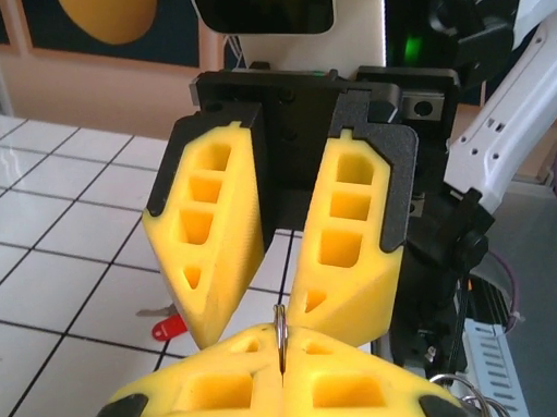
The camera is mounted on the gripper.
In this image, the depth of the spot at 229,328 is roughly 17.4in.
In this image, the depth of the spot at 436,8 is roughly 8.7in.
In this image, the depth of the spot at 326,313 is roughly 4.1in.
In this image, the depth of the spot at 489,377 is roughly 16.6in.
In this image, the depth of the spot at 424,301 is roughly 17.9in.
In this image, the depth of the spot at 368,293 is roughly 4.2in.
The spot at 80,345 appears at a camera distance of 16.2in.
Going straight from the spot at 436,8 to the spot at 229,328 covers 13.5in.
